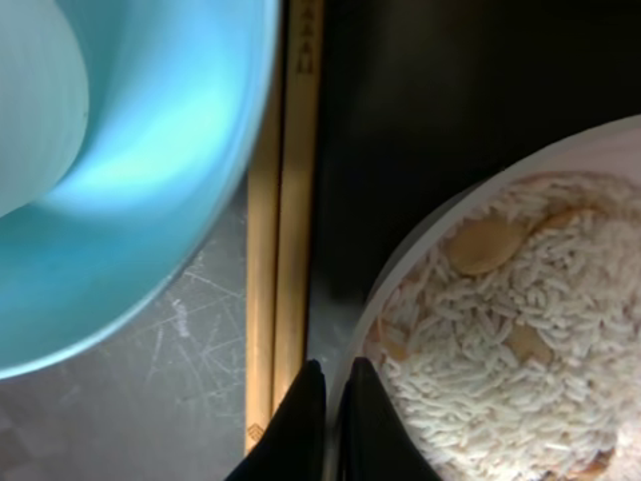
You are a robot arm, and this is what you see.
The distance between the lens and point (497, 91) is 102 millimetres.
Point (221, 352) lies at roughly 124 millimetres from the camera.
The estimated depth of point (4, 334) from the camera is 78 millimetres.
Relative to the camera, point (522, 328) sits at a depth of 110 millimetres.
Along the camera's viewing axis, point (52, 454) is 135 millimetres out.
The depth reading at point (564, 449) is 118 millimetres.
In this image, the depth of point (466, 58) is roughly 101 millimetres.
